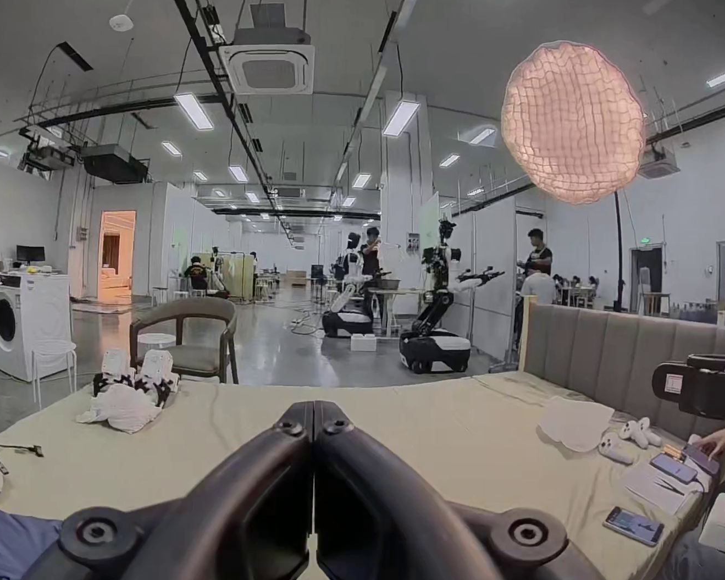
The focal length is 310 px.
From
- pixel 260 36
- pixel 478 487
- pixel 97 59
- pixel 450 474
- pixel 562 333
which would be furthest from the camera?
pixel 97 59

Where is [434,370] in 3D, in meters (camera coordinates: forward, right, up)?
(3.004, 0.725, -0.793)

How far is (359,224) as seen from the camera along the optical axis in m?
8.24

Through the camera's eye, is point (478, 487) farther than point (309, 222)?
No

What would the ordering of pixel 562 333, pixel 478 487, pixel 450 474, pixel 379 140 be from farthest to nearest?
pixel 379 140 > pixel 562 333 > pixel 450 474 > pixel 478 487

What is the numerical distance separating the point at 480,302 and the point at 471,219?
1.09 metres

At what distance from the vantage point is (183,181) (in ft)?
22.88

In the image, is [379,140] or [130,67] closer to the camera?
[130,67]

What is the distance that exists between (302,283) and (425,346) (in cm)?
556.1

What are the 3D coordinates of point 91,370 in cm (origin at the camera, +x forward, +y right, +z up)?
(209.0, -247.8, -82.6)

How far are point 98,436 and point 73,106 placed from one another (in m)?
8.78

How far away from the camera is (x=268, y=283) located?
302.91 inches

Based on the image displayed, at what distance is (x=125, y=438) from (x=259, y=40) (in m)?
3.54

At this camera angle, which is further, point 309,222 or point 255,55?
point 309,222

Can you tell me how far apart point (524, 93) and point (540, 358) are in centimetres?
134.7

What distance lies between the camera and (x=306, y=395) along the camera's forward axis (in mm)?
1162

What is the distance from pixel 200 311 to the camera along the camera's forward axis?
6.016 feet

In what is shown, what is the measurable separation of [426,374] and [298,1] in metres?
5.59

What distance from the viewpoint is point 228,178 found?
24.970 ft

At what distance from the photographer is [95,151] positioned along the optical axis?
14.442 ft

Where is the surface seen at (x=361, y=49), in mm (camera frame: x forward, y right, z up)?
(4699, 157, 4483)

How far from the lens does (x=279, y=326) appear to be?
16.941ft

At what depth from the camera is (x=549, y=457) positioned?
70.3 cm
